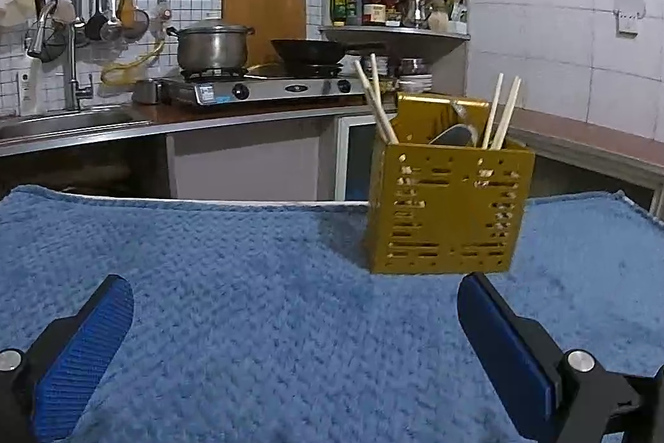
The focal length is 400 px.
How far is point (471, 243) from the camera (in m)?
0.358
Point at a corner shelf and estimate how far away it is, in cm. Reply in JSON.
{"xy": [410, 32], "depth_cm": 171.0}
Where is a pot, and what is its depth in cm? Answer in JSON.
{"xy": [212, 47], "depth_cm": 124.3}
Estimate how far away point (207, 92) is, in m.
1.146
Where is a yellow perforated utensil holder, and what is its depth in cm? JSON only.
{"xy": [446, 211], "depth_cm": 34.8}
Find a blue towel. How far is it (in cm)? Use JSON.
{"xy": [267, 373], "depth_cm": 24.3}
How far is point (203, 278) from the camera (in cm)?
35.2
